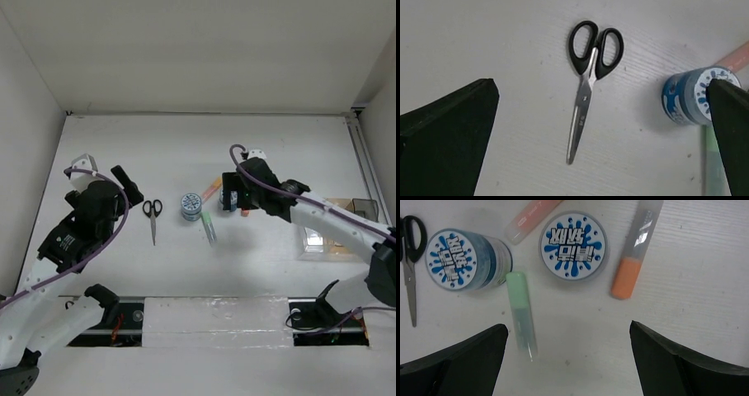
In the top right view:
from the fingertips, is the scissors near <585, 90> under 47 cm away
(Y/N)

Y

